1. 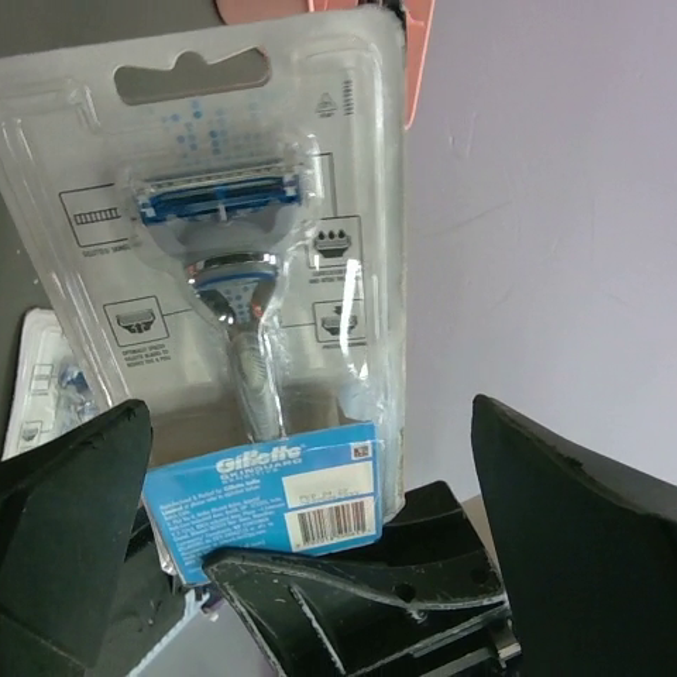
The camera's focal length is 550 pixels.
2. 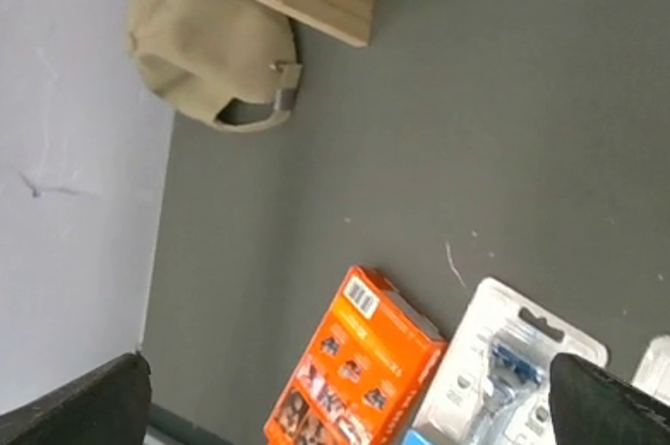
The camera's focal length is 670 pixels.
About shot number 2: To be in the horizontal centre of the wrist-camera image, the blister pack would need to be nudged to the left.
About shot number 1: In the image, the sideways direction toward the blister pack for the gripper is left.
